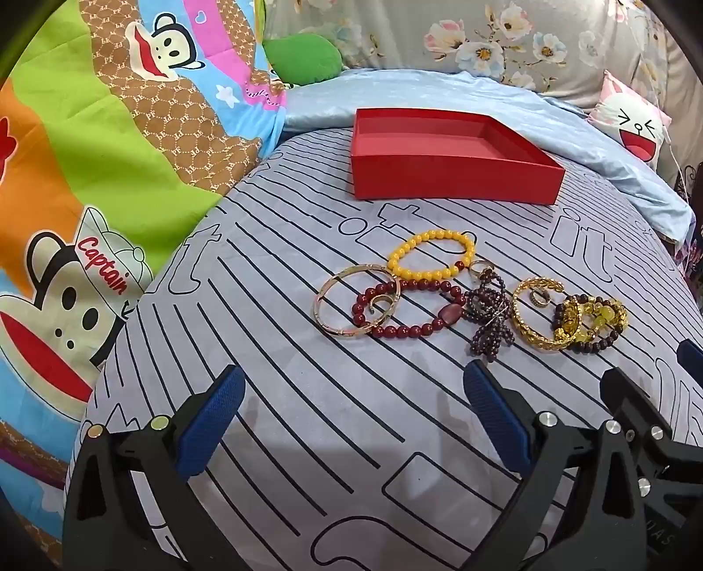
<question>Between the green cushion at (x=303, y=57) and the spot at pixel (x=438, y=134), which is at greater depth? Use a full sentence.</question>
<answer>Between the green cushion at (x=303, y=57) and the spot at pixel (x=438, y=134), the object deeper in the scene is the green cushion at (x=303, y=57).</answer>
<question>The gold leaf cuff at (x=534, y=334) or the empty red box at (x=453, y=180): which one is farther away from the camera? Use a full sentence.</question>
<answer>Between the gold leaf cuff at (x=534, y=334) and the empty red box at (x=453, y=180), the more distant from the lens is the empty red box.</answer>
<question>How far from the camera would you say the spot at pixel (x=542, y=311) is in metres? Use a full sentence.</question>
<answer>From the viewpoint of this photo, the spot at pixel (x=542, y=311) is 0.163 m away.</answer>
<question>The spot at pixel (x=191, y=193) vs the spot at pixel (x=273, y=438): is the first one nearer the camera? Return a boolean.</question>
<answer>false</answer>
